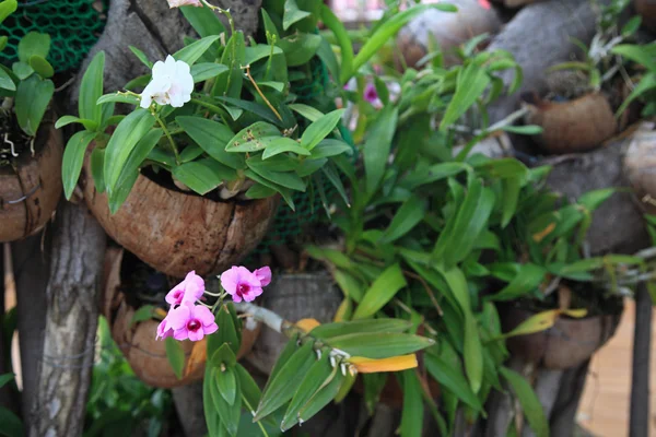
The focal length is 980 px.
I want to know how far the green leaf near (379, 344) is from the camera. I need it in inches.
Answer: about 28.9 in
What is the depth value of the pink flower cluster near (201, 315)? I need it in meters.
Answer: about 0.641 m
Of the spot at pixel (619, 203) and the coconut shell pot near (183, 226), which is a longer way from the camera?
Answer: the spot at pixel (619, 203)
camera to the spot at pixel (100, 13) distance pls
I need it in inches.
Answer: about 32.0 in
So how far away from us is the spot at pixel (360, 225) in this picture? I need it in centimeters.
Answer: about 90.3 cm
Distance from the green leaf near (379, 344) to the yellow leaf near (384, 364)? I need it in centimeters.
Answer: about 1.7 cm
